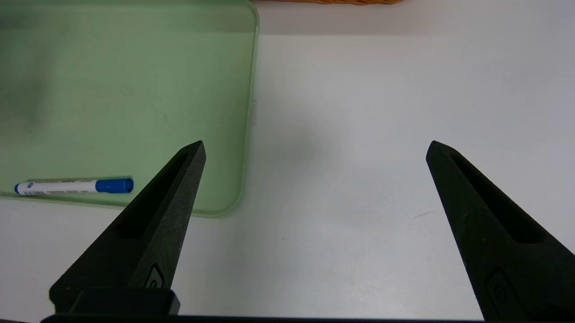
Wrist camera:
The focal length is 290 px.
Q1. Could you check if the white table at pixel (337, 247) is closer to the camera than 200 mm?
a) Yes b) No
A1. b) No

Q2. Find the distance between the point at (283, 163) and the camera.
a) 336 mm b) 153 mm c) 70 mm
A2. a) 336 mm

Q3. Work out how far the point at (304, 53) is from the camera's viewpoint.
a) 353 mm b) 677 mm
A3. a) 353 mm

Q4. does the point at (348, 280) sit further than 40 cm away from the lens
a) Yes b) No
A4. b) No

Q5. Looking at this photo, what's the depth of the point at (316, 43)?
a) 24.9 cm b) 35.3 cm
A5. b) 35.3 cm

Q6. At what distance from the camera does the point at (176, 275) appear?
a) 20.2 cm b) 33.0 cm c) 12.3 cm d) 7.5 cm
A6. b) 33.0 cm

